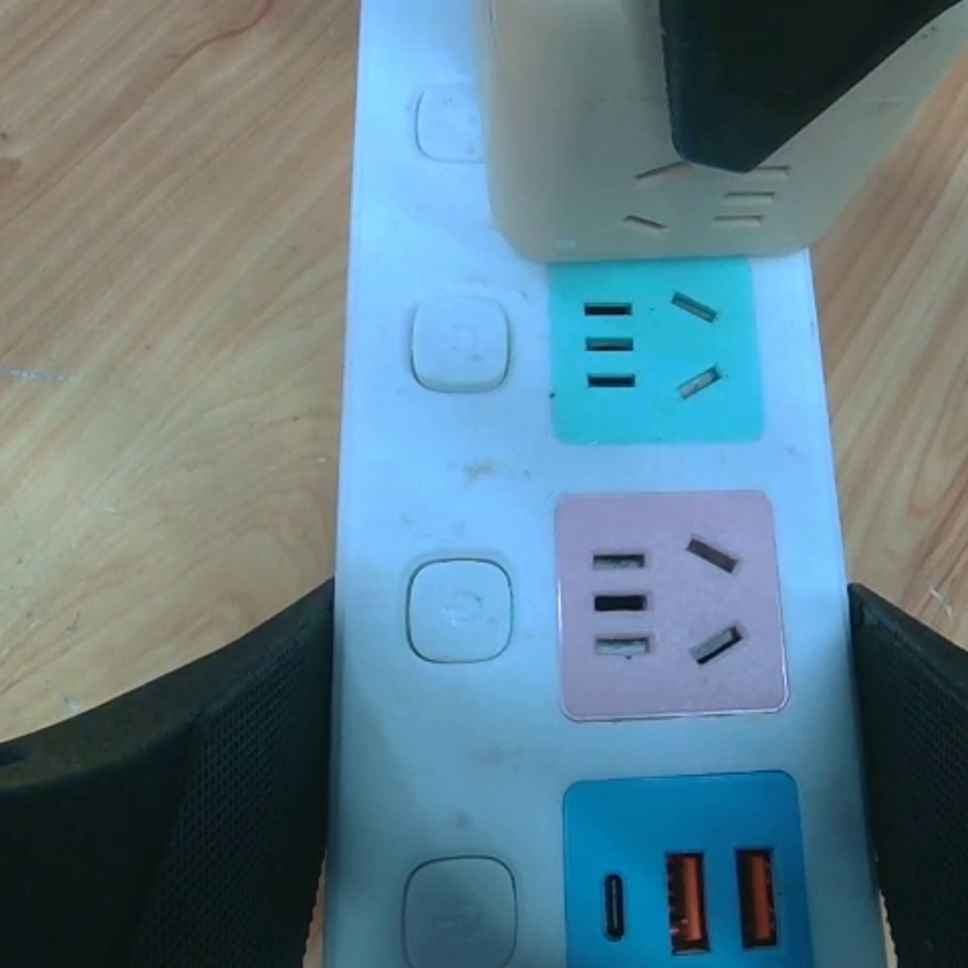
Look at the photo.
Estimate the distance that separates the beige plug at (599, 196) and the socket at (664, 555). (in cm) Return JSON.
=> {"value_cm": 5.3}
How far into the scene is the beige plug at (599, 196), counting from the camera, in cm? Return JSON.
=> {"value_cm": 12.4}
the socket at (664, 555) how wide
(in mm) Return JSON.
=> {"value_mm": 33}
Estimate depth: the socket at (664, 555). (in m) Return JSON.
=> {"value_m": 0.132}
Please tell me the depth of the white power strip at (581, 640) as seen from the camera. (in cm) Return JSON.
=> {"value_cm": 12.7}
